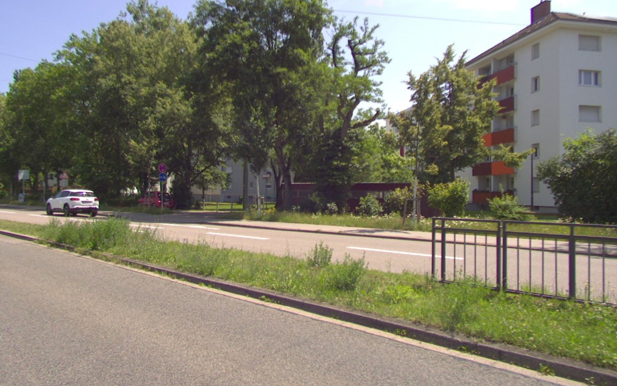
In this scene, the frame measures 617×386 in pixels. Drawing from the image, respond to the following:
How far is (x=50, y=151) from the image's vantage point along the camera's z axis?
1661 inches

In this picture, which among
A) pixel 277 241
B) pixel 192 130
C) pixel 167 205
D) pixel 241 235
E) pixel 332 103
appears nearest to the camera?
pixel 277 241

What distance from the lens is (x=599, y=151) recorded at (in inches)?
672

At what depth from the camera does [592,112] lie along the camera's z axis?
110ft

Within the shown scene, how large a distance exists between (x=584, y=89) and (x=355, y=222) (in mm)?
25290

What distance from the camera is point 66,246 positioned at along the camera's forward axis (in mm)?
9929

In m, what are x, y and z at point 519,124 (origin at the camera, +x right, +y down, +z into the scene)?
(17.84, -5.64, 36.83)

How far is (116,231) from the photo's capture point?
31.5 ft

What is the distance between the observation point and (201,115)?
29.3m

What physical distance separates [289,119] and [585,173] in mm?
17949

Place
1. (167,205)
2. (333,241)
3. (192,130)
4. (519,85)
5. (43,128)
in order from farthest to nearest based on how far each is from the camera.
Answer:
(43,128) → (519,85) → (167,205) → (192,130) → (333,241)

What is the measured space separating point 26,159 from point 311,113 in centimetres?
3982

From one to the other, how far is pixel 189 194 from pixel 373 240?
25962 mm

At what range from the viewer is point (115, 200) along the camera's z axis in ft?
134

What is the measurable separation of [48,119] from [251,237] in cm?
3923

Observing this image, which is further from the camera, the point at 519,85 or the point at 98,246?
the point at 519,85

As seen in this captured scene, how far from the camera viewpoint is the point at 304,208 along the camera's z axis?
26589mm

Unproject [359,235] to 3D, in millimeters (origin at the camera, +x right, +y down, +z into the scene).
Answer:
(1833, 1484, 15469)

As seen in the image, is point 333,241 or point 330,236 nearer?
point 333,241

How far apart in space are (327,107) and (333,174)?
4070mm

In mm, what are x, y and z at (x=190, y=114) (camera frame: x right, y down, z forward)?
(-9204, -5887, 32215)

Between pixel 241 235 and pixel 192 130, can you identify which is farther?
pixel 192 130

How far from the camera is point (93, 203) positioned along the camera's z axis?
79.9ft
